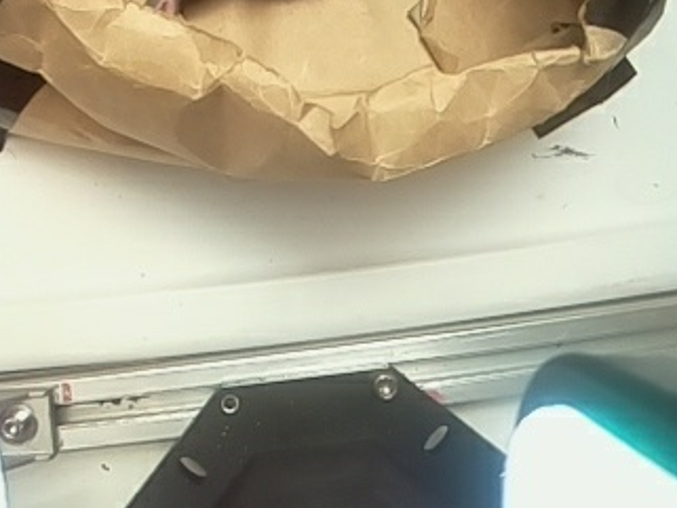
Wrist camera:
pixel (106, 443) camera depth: 275mm
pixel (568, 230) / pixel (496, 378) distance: 65mm
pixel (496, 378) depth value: 292mm
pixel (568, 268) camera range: 292mm
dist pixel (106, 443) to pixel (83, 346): 40mm
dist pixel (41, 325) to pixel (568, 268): 211mm
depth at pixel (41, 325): 269mm
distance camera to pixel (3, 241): 266mm
